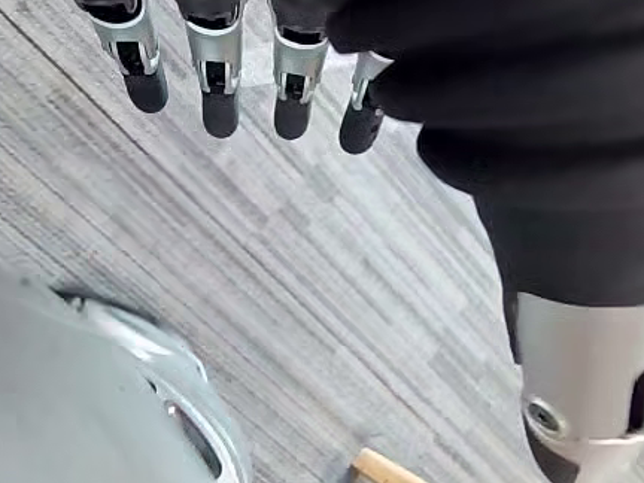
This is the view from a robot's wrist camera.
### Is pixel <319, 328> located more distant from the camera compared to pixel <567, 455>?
Yep

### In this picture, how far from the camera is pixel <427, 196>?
Maybe 76.0 cm.

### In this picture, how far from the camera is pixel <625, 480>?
Looks like 89.5 cm.

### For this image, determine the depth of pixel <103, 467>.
Close to 18.0 cm.

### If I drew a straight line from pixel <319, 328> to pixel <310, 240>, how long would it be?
It comes to 12.9 cm.

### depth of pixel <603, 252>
The depth is 8.3 cm.

